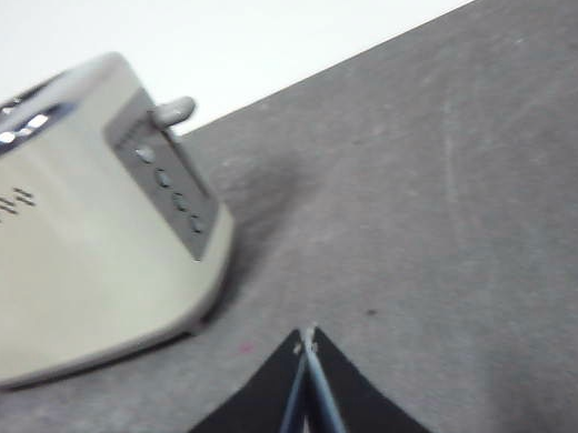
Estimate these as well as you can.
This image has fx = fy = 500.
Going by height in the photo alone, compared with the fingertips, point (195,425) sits lower.
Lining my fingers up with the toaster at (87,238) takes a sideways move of 5in left.
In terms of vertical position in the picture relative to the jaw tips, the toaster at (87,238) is further up.
